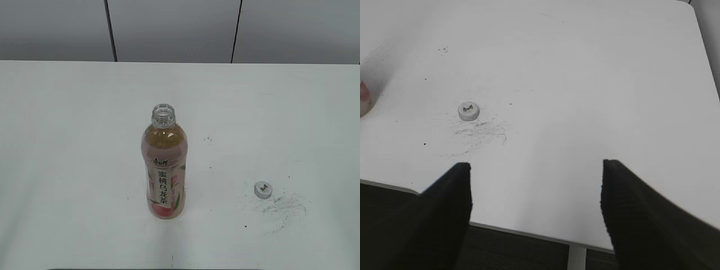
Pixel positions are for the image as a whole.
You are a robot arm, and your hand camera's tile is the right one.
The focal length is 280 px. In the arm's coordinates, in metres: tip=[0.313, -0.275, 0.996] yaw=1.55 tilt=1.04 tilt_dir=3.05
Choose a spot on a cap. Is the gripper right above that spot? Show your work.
Cap: at (468, 110)
Spot straight below the gripper: (511, 265)
Offset right in the image ≈ -0.074 m
Offset up in the image ≈ 0.209 m
Image right, in the arm's axes = (cos(yaw), sin(yaw)) = (cos(1.55), sin(1.55)) = (0.021, 1.000)
Image up, in the arm's axes = (-sin(yaw), cos(yaw)) = (-1.000, 0.021)
Move = offset right × image right + offset up × image up = -0.074 × (0.021, 1.000) + 0.209 × (-1.000, 0.021) = (-0.211, -0.070) m
Target = tip + move = (0.313, -0.275) + (-0.211, -0.070) = (0.102, -0.345) m
Distance to move = √((-0.211)² + (-0.070)²) = 0.222 m
Lined up (within 0.02 m)? 0.222 ≥ 0.02, so no
